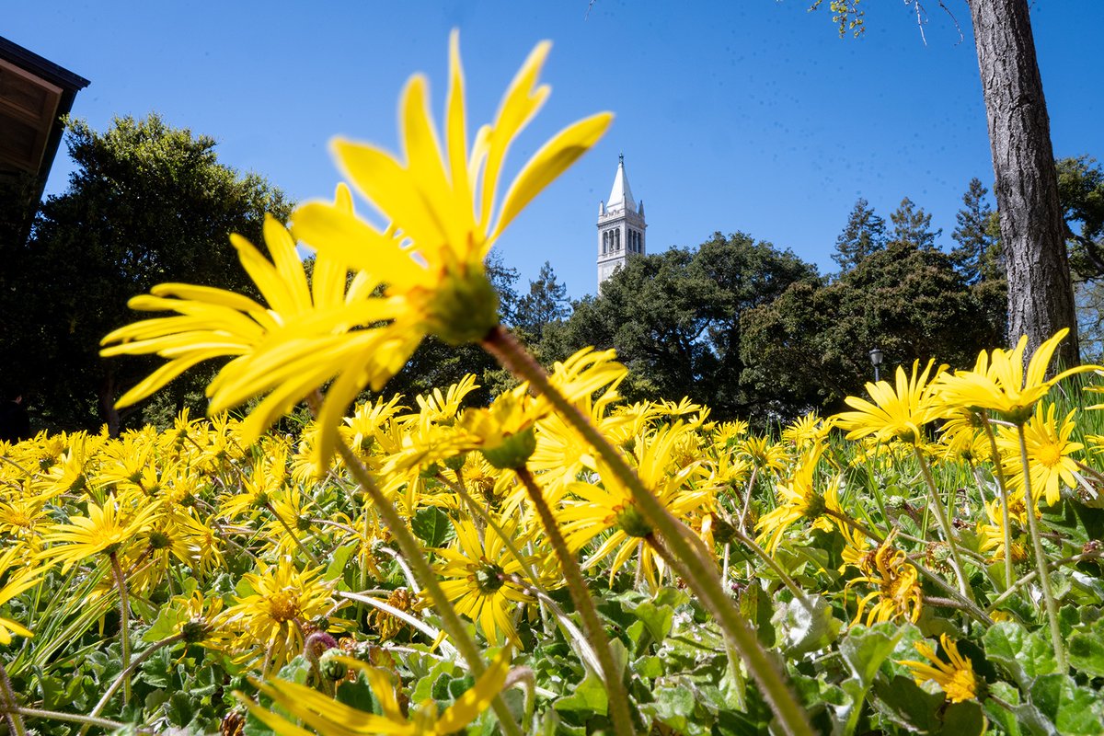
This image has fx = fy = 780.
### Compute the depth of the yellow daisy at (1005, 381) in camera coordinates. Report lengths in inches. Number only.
9.9

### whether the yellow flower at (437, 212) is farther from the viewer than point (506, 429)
no

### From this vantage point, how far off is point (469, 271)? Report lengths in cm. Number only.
11.6

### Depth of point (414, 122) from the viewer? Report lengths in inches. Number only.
4.3

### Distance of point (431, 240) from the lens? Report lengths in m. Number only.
0.117

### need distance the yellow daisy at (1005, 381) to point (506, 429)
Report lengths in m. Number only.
0.178

